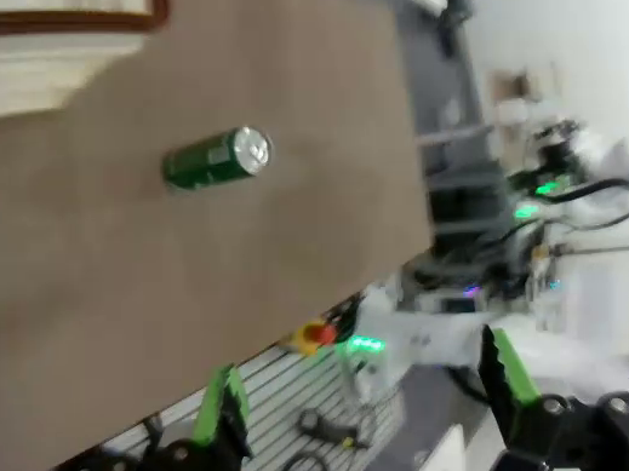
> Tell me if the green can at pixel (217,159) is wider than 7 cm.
No.
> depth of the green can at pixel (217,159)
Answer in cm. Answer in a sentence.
From the viewpoint of this photo, the green can at pixel (217,159) is 41.3 cm away.
